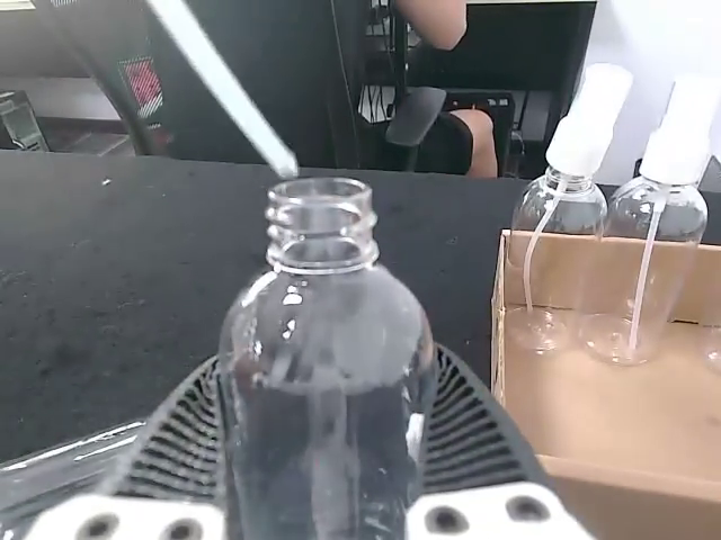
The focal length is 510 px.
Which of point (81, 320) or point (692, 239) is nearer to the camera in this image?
point (692, 239)

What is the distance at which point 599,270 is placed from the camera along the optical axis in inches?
11.88

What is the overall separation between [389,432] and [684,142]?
0.23 metres

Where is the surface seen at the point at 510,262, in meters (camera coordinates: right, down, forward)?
(0.097, -0.001, 0.314)

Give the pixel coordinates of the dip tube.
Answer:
(220, 79)

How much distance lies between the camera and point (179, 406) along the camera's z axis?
3.94 inches

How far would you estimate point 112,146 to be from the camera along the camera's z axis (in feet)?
6.68

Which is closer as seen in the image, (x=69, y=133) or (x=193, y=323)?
(x=193, y=323)

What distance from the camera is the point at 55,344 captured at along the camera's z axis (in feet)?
1.16

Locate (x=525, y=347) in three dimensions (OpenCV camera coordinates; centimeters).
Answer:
(11.4, 5.5, 33.8)

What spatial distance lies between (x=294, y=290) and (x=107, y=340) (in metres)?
0.30

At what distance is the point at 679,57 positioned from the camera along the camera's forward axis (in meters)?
1.32

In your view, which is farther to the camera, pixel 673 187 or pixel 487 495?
pixel 673 187

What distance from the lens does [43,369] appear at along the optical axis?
1.105 ft

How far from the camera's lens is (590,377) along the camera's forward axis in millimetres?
319

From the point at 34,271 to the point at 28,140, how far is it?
194.3cm

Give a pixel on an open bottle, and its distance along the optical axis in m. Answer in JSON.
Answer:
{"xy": [325, 326], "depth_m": 0.095}

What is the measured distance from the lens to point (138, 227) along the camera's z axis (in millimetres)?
468

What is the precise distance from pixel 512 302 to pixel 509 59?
1.46 meters
